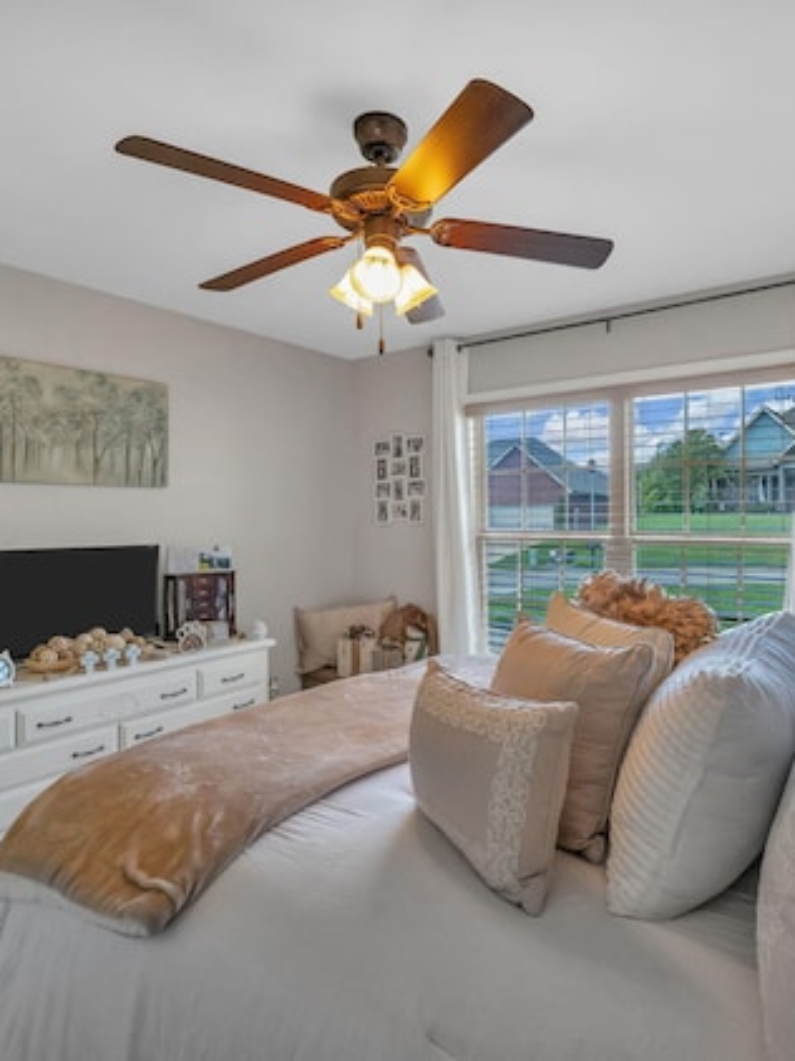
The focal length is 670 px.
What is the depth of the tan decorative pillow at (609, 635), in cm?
175.2
